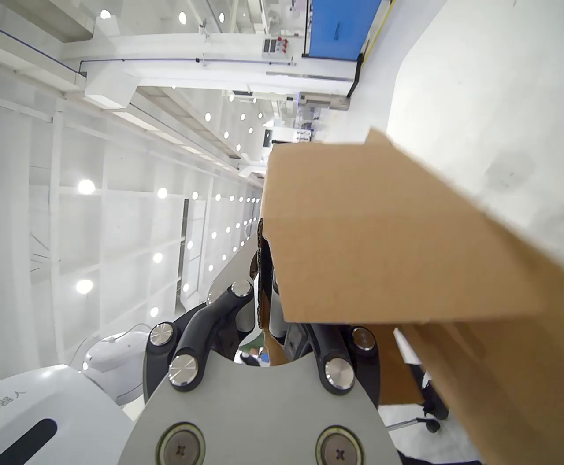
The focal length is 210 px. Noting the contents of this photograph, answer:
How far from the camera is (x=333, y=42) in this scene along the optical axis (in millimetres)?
3101

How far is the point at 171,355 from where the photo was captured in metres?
0.068

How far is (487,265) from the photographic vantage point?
72 mm

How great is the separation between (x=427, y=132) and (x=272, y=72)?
12.182 ft

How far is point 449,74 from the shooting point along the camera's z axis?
0.316m

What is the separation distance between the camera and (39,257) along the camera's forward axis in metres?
2.635

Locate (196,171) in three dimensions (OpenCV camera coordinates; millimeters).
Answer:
(-1930, -1399, 5484)

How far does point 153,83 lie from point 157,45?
0.599 meters

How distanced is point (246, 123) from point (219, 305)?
663.6 centimetres

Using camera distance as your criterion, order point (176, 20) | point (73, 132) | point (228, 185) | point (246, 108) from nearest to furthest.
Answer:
point (73, 132), point (176, 20), point (246, 108), point (228, 185)

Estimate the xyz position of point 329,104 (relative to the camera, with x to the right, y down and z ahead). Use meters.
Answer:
(1.121, -2.351, 3.977)

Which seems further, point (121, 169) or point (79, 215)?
point (121, 169)

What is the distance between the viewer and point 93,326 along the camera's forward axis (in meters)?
3.347

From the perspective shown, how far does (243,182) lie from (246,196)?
1.610 ft

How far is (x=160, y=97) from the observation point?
154.68 inches

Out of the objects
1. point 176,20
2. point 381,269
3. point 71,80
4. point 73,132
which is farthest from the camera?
point 176,20

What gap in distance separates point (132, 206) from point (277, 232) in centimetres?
462.7

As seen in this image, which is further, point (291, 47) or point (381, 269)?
point (291, 47)

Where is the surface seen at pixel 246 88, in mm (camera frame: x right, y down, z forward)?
(-416, -2385, 3591)

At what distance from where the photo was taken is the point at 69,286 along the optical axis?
9.881 feet

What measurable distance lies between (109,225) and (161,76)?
255.6cm

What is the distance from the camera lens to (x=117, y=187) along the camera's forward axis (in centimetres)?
362.9

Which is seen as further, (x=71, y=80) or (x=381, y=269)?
(x=71, y=80)
